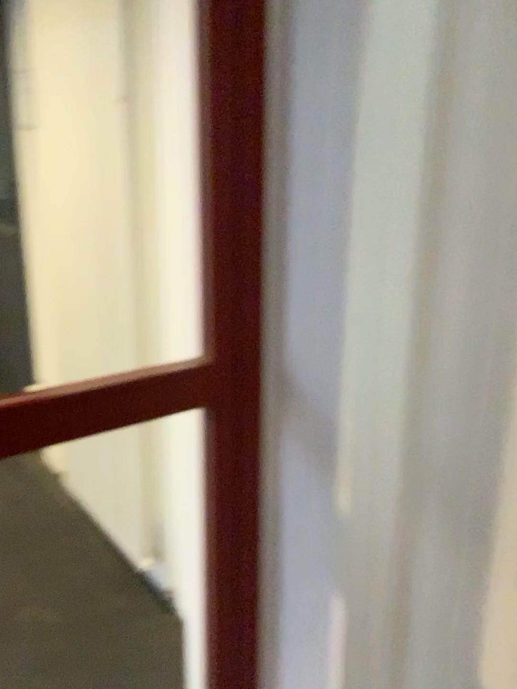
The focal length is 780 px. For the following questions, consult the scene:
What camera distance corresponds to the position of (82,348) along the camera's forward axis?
2521 millimetres

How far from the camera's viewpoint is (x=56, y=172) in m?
2.57

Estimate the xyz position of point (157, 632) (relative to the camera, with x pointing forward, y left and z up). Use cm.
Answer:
(246, 32, -92)

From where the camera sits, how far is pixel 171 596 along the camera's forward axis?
2.50 metres

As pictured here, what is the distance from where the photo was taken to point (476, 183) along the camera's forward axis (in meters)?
1.35

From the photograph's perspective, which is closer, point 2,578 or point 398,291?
point 398,291

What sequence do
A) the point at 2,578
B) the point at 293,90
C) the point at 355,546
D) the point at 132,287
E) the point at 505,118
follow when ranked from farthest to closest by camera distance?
1. the point at 2,578
2. the point at 132,287
3. the point at 355,546
4. the point at 293,90
5. the point at 505,118

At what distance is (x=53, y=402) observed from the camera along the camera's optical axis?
4.60 ft

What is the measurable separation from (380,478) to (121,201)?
44.6 inches

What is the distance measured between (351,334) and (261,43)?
57 cm

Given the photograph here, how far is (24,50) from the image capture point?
8.66 ft

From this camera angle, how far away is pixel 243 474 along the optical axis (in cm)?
171

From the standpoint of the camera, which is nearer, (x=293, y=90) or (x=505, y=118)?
(x=505, y=118)

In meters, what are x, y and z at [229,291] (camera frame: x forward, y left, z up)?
(1.58, 0.06, 0.11)

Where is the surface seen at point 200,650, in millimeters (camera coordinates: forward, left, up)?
(1787, 135, -714)

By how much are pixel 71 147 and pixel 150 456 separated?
3.22 ft

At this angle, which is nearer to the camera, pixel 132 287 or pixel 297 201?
pixel 297 201

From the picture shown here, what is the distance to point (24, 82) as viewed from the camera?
2674 millimetres

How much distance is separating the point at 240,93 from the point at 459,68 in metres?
0.40

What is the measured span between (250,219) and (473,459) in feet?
2.09

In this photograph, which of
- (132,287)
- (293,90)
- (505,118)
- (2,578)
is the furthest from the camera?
(2,578)

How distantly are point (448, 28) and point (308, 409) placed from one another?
74 centimetres

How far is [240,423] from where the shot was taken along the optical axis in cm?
167
